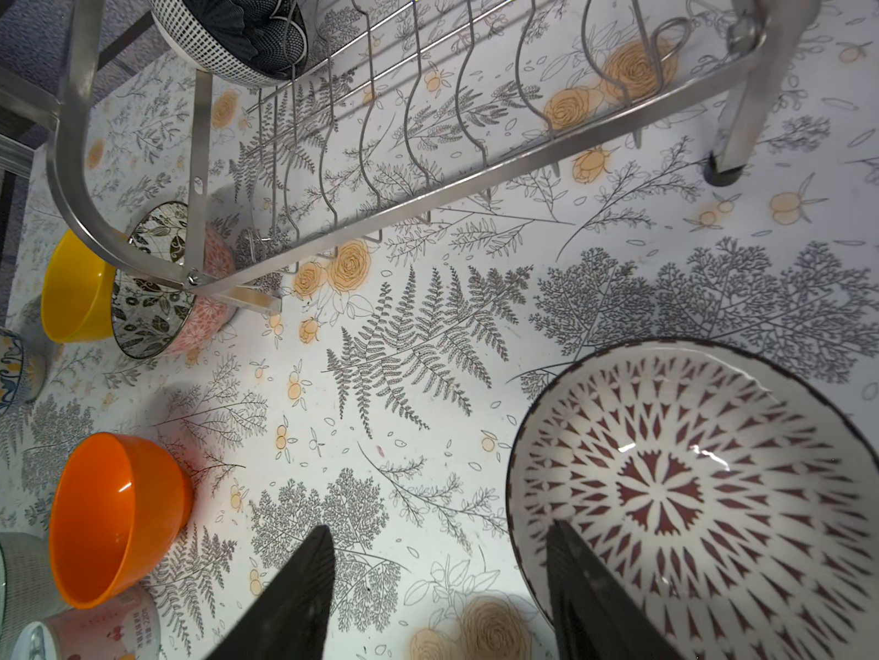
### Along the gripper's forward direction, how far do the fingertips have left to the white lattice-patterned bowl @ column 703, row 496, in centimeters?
5.2 cm

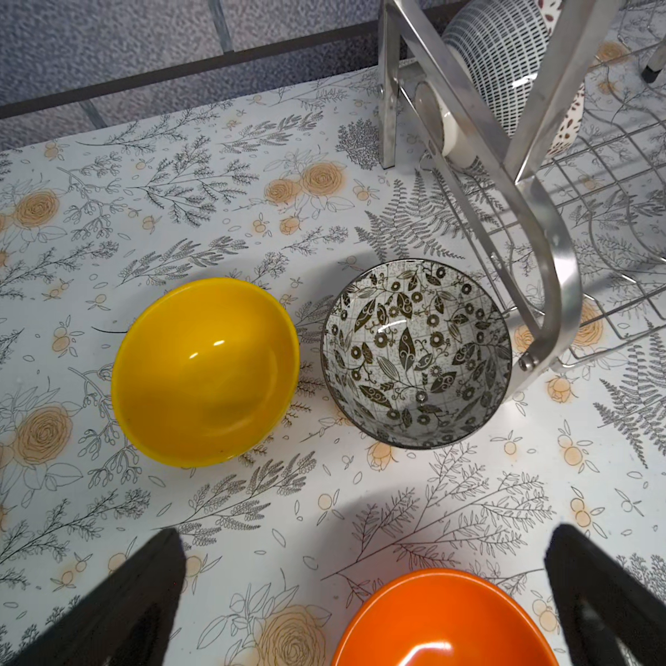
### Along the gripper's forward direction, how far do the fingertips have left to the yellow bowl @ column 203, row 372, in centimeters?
16.4 cm

